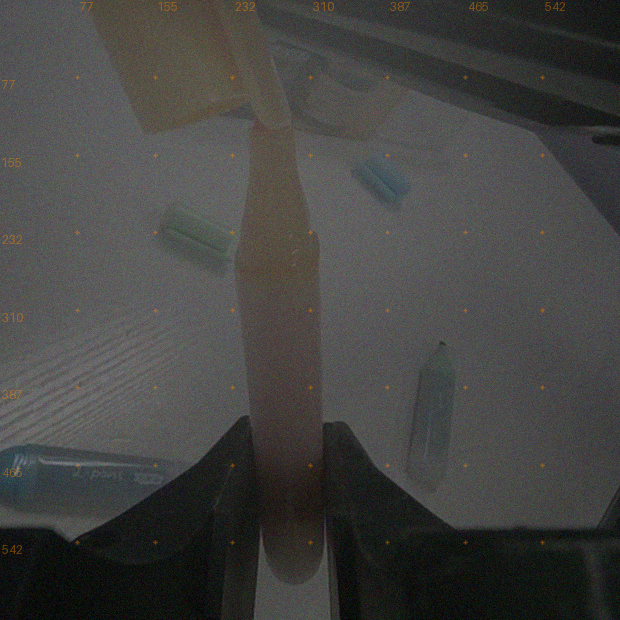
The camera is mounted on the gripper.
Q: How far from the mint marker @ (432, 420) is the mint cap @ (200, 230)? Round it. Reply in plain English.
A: It's about 18 cm.
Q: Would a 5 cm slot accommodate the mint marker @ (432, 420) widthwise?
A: yep
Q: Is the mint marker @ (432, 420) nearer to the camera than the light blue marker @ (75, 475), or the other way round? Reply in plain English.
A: That's the light blue marker.
